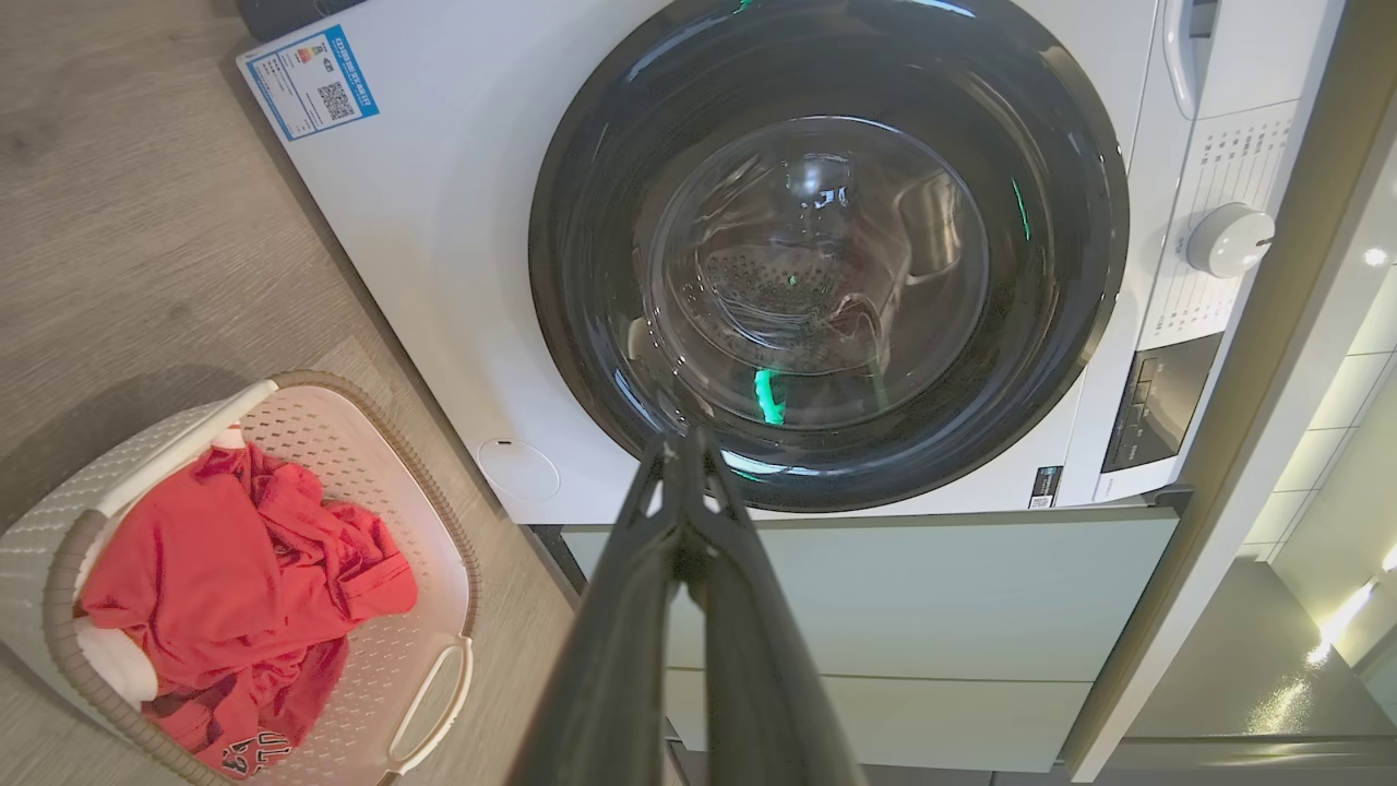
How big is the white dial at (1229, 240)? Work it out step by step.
Actual span ≈ 5.8 cm
Edge pixels: (1214, 276), (1245, 204)
Span in pixels = sqrt((1245 - 1214)^2 + (276 - 204)^2) = 78 px
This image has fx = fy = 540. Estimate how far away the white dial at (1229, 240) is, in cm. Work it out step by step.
Distance from the camera = focal length * actual span / span in pixels = 540 * 5.8 / 78 = 40.2 cm
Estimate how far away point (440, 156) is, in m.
0.455
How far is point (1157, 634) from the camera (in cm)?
71.6
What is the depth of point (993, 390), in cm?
48.9
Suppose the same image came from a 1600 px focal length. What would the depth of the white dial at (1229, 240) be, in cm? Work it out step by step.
Distance from the camera = focal length * actual span / span in pixels = 1600 * 5.8 / 78 = 119.0 cm
